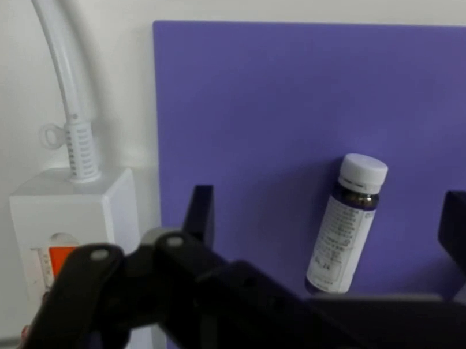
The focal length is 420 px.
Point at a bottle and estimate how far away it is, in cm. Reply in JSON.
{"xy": [354, 196], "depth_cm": 20.8}
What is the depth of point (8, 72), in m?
0.213
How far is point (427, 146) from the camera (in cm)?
22.2
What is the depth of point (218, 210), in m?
0.236
